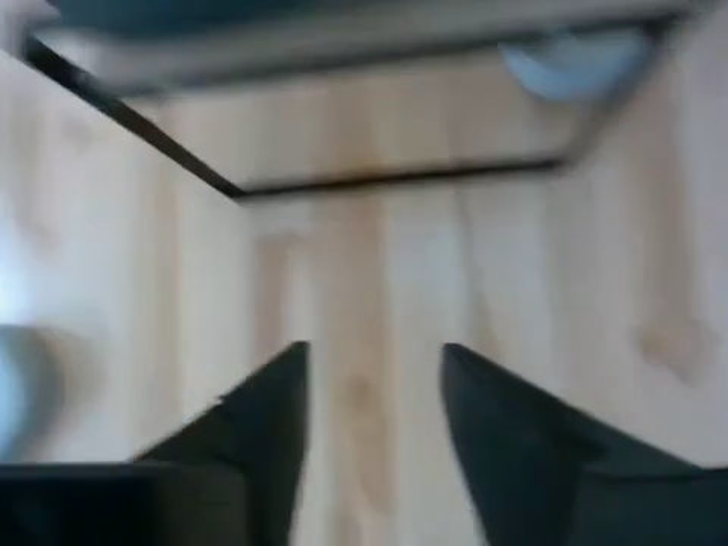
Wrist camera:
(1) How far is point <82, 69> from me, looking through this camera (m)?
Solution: around 0.157 m
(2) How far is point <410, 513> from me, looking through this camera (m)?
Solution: around 0.283 m
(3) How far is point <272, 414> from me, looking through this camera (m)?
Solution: around 0.070 m
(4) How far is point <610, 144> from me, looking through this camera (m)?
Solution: around 0.288 m
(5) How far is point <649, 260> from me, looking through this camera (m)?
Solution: around 0.280 m
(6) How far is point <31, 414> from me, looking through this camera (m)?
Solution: around 0.298 m
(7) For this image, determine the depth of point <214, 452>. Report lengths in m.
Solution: around 0.059 m
